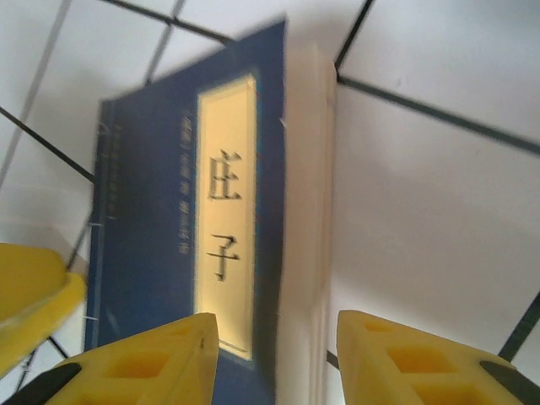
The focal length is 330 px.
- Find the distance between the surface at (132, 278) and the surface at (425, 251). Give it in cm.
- Approximately 13 cm.
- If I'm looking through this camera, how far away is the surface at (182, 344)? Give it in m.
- Approximately 0.07 m.
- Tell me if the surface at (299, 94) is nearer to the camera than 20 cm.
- Yes.
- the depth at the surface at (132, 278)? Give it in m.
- Approximately 0.16 m.
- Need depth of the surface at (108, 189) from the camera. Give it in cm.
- Approximately 17 cm.
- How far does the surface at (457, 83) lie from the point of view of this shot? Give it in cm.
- Approximately 12 cm.
